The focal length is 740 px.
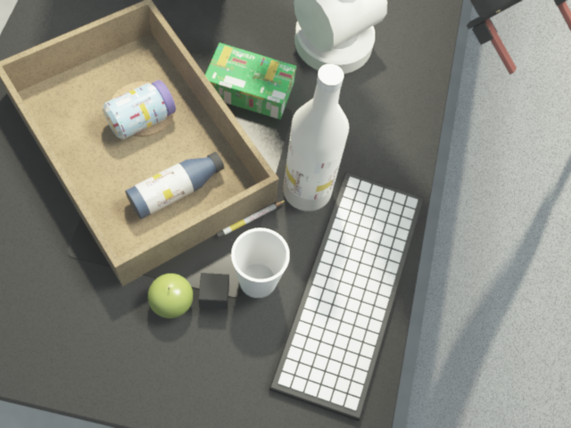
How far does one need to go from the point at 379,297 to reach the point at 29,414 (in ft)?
2.909

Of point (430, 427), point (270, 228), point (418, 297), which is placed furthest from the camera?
point (418, 297)

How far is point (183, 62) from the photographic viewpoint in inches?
46.41

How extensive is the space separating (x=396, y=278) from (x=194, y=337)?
0.304 metres

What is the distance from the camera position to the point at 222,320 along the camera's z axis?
1057 millimetres

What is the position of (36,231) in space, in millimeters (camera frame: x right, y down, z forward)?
(-362, 25, 1096)

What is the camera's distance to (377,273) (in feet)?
3.560

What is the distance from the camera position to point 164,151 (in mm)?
1164

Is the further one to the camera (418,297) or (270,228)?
(418,297)

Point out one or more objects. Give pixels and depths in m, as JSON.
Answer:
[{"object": "bottle", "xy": [172, 184], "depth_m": 1.089}, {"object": "cube", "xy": [213, 291], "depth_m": 1.031}, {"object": "jar", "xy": [139, 109], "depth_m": 1.123}]

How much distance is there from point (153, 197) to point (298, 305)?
0.260 m

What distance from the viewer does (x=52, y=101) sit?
118.8 centimetres

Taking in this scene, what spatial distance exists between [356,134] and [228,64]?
0.232 metres

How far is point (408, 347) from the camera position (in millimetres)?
1684

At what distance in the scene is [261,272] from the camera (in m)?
1.085

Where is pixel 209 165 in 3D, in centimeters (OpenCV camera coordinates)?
(-11.4, -7.3, 111.5)

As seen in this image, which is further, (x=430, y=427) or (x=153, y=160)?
(x=430, y=427)

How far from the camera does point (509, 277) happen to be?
1.081 m
